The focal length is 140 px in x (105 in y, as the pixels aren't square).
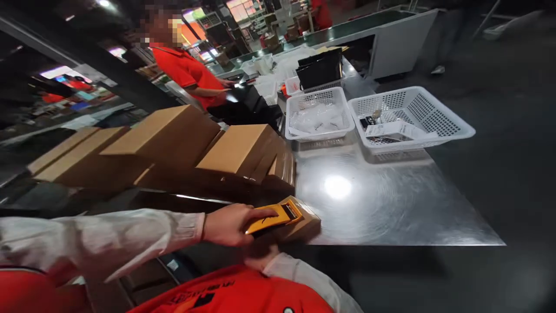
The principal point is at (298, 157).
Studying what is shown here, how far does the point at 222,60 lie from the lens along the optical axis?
6.646ft

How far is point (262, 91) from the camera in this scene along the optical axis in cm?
124.2

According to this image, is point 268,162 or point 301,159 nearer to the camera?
point 268,162

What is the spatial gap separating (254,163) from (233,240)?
0.21 meters

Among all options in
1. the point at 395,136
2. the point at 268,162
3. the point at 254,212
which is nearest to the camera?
the point at 254,212

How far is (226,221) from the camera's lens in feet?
0.80

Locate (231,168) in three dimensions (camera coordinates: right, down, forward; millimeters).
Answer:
(-148, 32, 305)

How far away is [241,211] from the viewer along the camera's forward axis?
26.3cm

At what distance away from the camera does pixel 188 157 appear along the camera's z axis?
38.2 cm

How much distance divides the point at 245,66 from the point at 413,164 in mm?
2080

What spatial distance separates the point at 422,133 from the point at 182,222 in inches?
30.80

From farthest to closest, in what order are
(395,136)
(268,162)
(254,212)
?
1. (395,136)
2. (268,162)
3. (254,212)

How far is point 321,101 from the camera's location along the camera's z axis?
0.78 metres

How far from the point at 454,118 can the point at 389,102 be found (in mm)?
282

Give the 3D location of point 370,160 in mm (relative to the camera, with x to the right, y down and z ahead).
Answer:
(304, 17, 586)

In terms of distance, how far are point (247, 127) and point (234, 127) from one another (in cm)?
5.1

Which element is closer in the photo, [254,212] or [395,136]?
[254,212]

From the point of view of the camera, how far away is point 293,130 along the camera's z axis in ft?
2.18

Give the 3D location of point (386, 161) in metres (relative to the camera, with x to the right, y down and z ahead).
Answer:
(0.357, 0.018, 0.560)

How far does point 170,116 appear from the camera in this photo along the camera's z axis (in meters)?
0.33

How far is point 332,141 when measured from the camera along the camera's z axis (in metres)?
0.69

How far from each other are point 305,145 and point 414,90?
568mm
